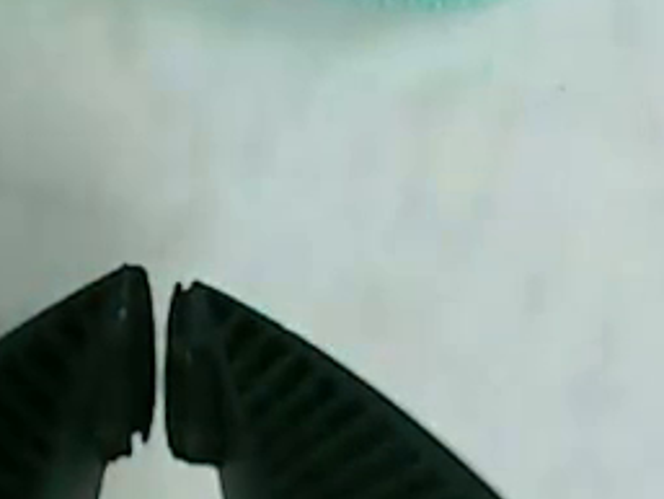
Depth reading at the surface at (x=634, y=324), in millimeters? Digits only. 173
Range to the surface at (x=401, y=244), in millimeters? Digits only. 167
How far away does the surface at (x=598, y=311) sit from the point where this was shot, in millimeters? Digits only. 172
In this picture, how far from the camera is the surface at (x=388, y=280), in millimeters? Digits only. 166
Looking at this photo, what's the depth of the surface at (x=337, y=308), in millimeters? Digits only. 164
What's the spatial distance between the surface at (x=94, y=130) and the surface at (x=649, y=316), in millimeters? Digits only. 84
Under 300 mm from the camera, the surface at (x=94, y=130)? Yes.
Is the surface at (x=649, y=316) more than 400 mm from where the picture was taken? No.
